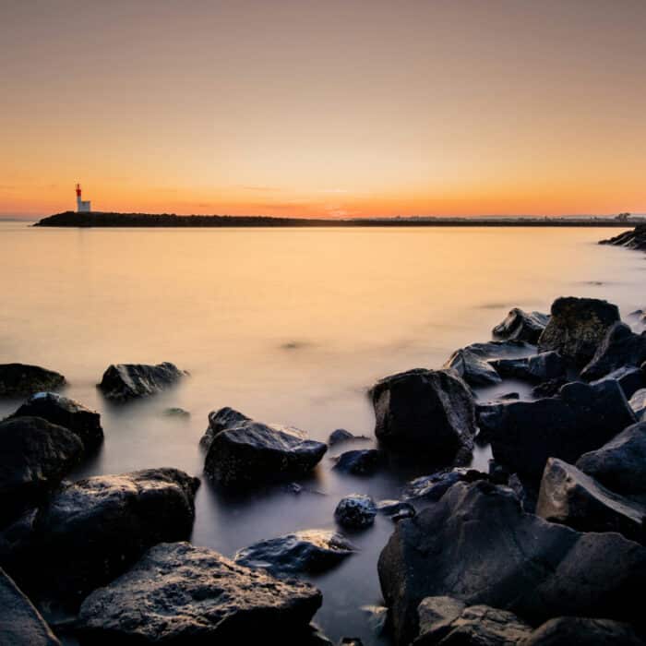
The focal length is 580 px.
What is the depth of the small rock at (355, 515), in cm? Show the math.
Edges: (333, 512), (377, 512)
Physical size: about 32.5 cm
Apparent size = 377 - 333 = 44 px
Distance from the camera = focal length * physical size / apparent size = 580 * 32.5 / 44 = 428.4 cm
